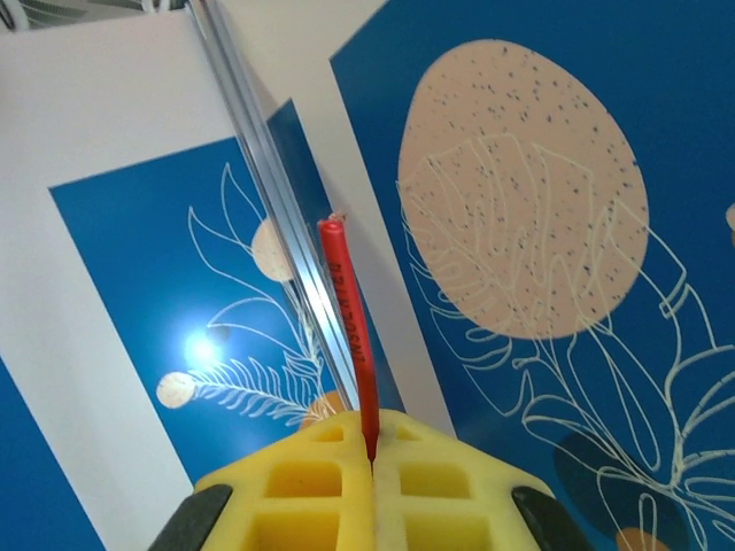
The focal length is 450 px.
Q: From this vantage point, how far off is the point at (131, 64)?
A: 23.8 inches
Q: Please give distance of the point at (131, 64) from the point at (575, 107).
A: 23.1 inches
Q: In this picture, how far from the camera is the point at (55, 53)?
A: 22.3 inches
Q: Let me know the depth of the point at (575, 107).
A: 10.4 inches
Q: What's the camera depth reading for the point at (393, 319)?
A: 22.2 inches
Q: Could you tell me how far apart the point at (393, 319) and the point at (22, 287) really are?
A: 18.1 inches
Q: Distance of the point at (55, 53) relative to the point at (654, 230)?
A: 27.0 inches
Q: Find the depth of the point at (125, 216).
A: 23.7 inches
